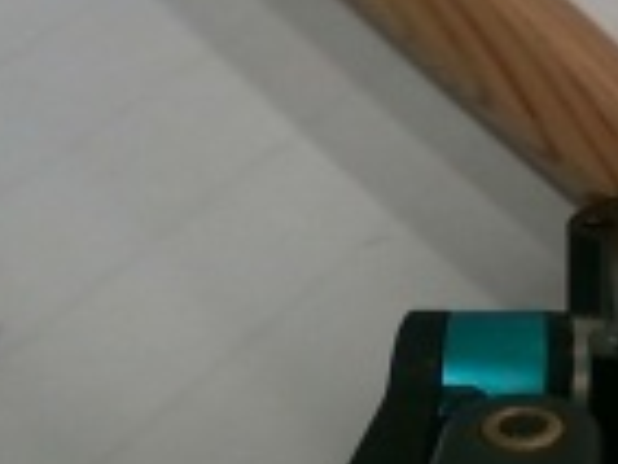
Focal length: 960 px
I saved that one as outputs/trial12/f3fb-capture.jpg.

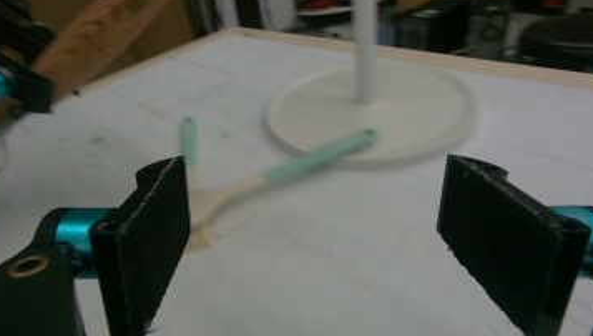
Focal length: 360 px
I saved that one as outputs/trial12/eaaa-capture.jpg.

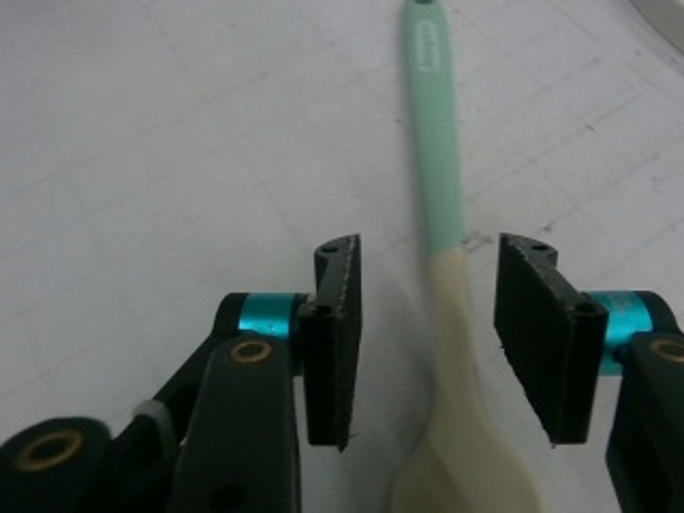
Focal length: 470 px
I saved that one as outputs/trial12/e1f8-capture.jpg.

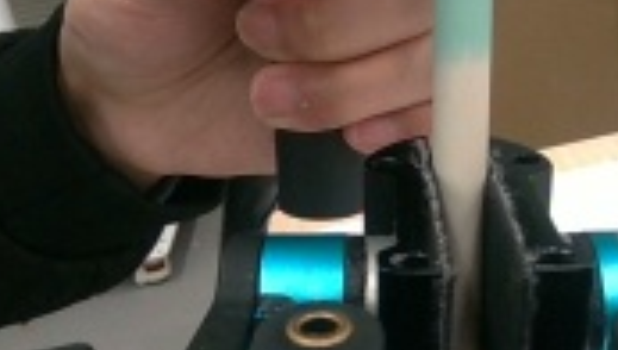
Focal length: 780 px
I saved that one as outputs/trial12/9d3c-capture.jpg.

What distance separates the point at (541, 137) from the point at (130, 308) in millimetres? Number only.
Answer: 1081
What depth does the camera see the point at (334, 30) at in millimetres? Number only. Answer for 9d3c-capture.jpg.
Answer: 191
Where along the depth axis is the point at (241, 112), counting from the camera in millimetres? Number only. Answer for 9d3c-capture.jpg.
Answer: 241
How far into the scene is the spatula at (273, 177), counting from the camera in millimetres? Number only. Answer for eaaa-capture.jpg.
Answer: 281
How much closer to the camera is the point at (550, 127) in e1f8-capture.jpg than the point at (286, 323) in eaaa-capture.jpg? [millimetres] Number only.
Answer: 60
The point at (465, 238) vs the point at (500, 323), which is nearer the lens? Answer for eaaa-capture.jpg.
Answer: point at (465, 238)
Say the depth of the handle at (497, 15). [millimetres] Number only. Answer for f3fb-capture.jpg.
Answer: 100
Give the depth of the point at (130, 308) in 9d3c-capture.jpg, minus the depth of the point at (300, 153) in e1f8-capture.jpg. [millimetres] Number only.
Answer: 1720
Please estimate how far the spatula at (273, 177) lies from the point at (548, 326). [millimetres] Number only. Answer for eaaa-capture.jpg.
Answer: 221
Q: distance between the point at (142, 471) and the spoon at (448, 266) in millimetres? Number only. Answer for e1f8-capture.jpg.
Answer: 86
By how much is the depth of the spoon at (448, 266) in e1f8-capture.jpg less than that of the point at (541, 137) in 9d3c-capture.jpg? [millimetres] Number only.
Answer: 1784
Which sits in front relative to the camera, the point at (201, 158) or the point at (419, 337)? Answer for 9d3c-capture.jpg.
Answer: point at (419, 337)
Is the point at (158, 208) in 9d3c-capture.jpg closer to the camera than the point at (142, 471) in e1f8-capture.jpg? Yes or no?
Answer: no
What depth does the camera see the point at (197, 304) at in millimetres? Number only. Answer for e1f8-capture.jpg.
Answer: 126
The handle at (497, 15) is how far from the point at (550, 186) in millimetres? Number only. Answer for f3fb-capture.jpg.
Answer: 27
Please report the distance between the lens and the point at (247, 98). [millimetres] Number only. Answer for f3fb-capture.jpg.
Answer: 137
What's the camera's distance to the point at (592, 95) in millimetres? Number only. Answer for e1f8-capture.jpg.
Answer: 144
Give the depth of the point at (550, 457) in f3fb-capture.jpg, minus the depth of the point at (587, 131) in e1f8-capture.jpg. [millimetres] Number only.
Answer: -73
